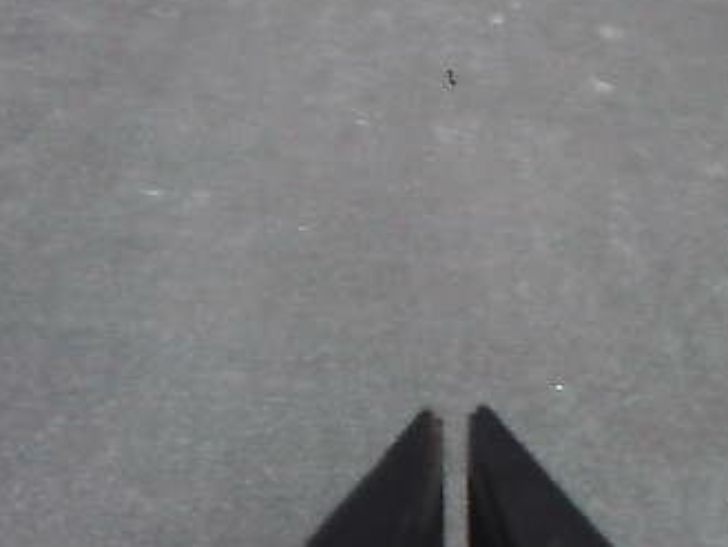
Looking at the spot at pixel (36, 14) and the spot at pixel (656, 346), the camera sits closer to the spot at pixel (656, 346).
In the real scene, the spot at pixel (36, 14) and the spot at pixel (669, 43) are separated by 13 in, point to point.
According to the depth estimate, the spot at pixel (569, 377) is 12 in from the camera.
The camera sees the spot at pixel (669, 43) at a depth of 21 in.
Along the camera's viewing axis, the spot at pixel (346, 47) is 19 in out.
